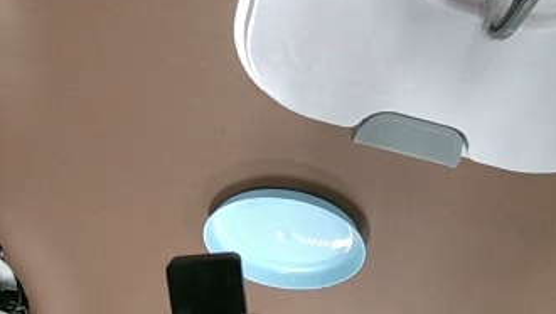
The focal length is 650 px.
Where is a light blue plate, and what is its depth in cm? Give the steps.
Pixel: (294, 240)
Endpoints: (204, 239), (363, 239)
Size in pixels = 363 - 204 = 159 px
Actual size ~ 18.2 cm
Distance from the camera = focal length * actual size / size in pixels = 650 * 18.2 / 159 = 74.4 cm
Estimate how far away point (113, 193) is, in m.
0.76
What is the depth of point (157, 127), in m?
0.66
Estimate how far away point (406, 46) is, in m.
0.34
